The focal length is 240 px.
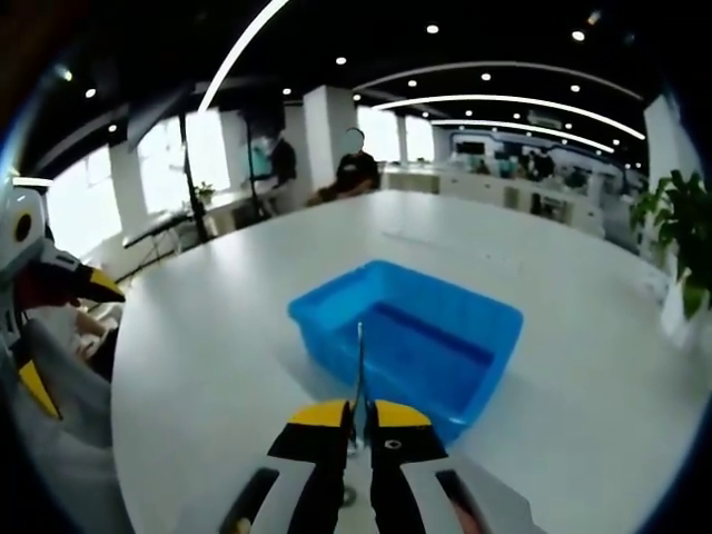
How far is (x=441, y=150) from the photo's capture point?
4957 mm

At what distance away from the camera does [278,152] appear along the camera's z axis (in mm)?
2060

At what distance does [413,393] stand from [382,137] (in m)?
5.630

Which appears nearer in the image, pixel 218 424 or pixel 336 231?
pixel 218 424

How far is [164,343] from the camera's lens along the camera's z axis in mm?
229

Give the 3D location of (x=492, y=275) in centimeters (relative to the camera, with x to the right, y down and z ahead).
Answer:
(20.8, -1.5, 32.5)

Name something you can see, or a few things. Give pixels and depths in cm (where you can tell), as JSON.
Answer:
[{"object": "tweezers", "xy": [361, 365]}, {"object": "container", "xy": [445, 335], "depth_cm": 21.7}]

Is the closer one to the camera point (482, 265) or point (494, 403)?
point (494, 403)

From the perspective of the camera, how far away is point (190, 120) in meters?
2.419

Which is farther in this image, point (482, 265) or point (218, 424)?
point (482, 265)

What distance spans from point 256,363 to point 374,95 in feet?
17.123

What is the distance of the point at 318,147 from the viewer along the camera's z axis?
11.334ft

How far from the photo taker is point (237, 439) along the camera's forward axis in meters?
0.135

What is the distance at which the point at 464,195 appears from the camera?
7.513 ft

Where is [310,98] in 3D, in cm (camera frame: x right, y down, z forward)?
(-82.7, -322.6, 305.7)

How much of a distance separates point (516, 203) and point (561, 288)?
3005mm

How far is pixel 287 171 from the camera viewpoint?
2172 millimetres

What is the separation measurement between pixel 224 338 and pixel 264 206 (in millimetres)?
2160
